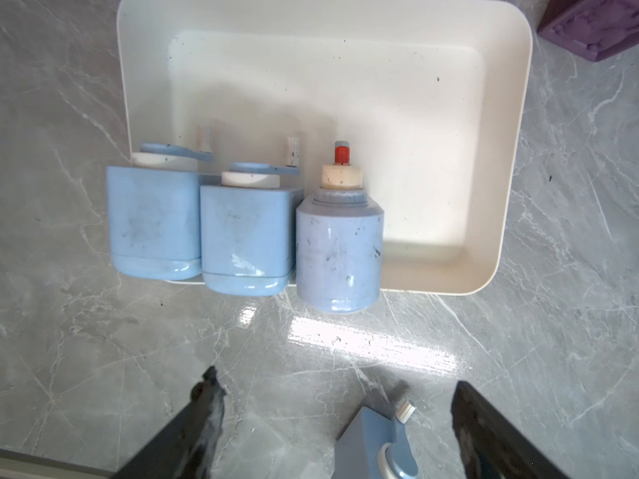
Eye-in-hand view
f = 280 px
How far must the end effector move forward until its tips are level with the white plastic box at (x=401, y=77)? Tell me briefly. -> About 7.3 inches.
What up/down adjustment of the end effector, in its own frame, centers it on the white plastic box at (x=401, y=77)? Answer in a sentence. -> The TCP, moving up or down in the gripper's frame to center on the white plastic box at (x=401, y=77), needs to go 3.9 inches up.
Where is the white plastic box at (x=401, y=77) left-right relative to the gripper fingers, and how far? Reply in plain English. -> For the white plastic box at (x=401, y=77): 1.9 inches to the right.
